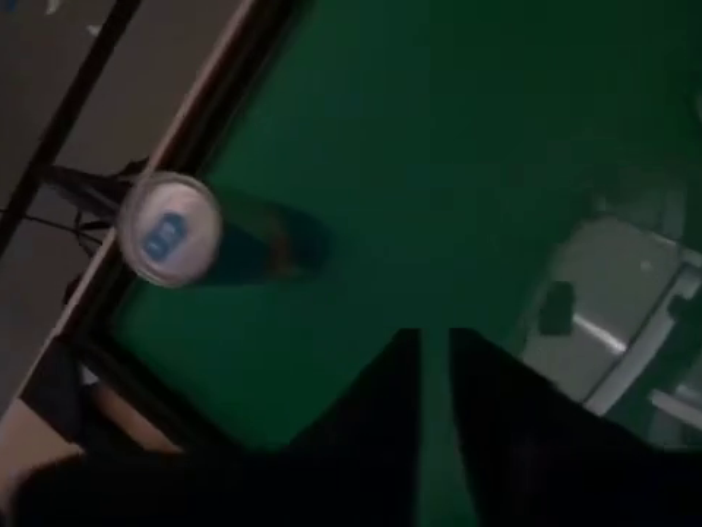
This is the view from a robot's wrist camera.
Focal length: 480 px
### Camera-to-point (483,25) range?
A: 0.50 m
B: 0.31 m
B

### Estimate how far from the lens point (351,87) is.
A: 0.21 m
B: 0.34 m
B

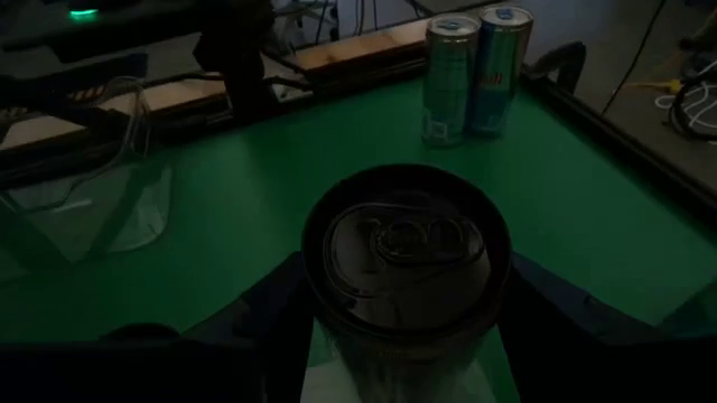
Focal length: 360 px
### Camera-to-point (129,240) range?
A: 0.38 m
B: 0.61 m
A

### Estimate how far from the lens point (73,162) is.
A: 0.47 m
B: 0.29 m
A

